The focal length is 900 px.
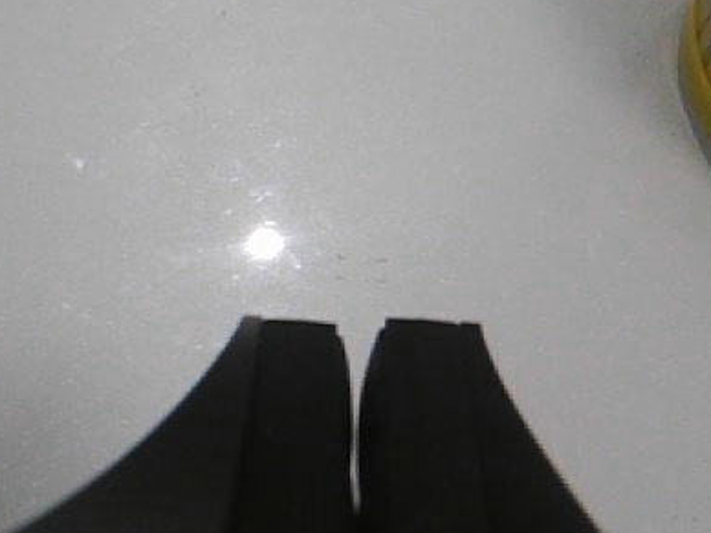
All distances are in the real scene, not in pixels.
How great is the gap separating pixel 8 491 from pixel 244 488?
21.1 centimetres

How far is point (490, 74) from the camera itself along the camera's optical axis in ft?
1.228

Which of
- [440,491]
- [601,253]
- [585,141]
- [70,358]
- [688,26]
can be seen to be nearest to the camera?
[440,491]

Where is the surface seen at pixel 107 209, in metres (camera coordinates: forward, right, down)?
(0.321, -0.089, -0.020)

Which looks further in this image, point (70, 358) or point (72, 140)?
point (72, 140)

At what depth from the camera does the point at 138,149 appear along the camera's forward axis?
33.6 cm

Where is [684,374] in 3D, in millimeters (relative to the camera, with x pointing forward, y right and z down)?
(312, 112, 36)

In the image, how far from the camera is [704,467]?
29.6 cm

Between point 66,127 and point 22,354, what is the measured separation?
3.66 inches

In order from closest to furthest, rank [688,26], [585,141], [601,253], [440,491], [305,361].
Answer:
[440,491], [305,361], [601,253], [585,141], [688,26]

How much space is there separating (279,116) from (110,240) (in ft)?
0.272

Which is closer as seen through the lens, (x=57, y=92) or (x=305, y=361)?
(x=305, y=361)

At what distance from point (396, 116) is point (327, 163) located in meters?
0.038

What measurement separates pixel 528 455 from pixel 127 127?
0.280m

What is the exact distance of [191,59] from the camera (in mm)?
362

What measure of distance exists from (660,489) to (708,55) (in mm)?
180

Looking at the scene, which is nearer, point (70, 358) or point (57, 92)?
point (70, 358)

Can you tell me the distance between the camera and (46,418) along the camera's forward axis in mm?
282

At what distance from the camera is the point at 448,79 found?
1.214ft

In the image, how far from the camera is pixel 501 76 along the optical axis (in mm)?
374

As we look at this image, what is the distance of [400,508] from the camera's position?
0.082 m

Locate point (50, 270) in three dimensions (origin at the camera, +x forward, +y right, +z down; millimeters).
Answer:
(307, -103, 1)

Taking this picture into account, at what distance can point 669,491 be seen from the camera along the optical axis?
0.291 meters
